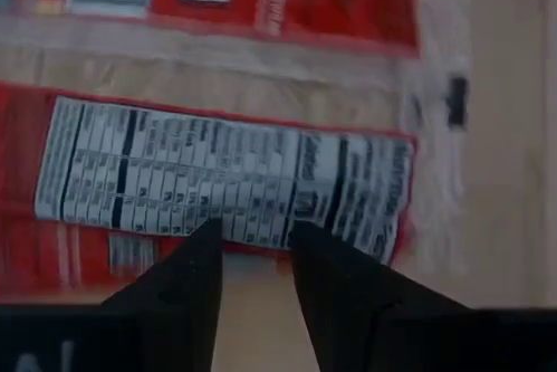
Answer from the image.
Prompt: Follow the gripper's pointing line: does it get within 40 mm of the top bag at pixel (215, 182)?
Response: Yep

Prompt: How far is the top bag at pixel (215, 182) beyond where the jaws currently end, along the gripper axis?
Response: 7 mm

